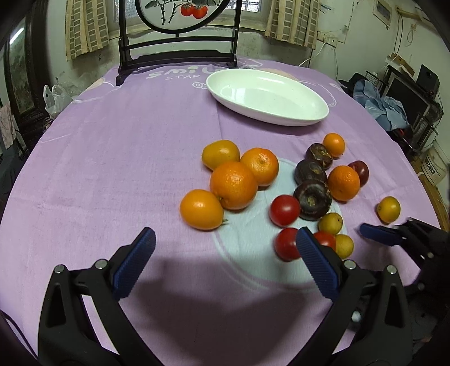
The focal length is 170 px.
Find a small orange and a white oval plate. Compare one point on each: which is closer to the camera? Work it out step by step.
Small orange: pixel (233, 183), depth ≈ 14.7 cm
White oval plate: pixel (261, 95), depth ≈ 33.7 cm
Comparison: 14.7 < 33.7
Answer: small orange
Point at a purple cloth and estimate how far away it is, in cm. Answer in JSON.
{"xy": [113, 168], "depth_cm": 18.6}
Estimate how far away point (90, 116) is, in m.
0.250
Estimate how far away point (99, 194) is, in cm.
16.1
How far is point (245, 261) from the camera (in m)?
0.138
